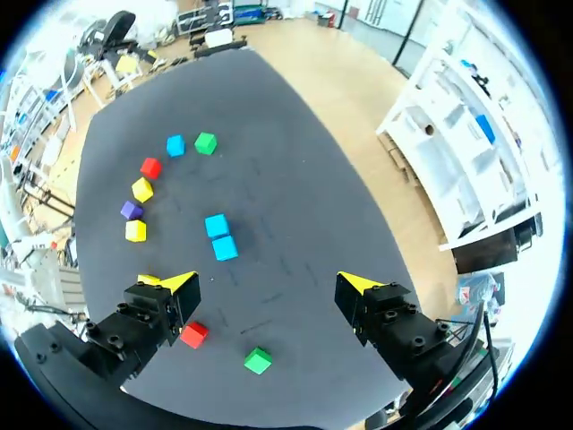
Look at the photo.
[request] Depth reading at the spot at (355, 113)?
[reply] The camera is 1.419 m from the spot at (355, 113).
[request] The spot at (411, 172) — depth?
[reply] Roughly 1.184 m.
[request] At what distance from the camera does the spot at (423, 200) appear?
[reply] I'd estimate 1.176 m.
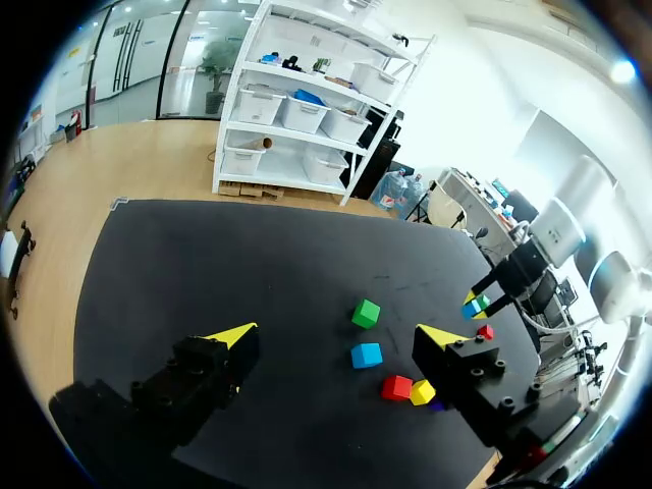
[request] Depth reading at the spot at (358, 394)?
[reply] The camera is 0.239 m from the spot at (358, 394).
[request] The spot at (321, 110) — depth?
[reply] Roughly 1.194 m.
[request] At what distance from the camera does the spot at (171, 293) appear?
[reply] I'd estimate 0.221 m.
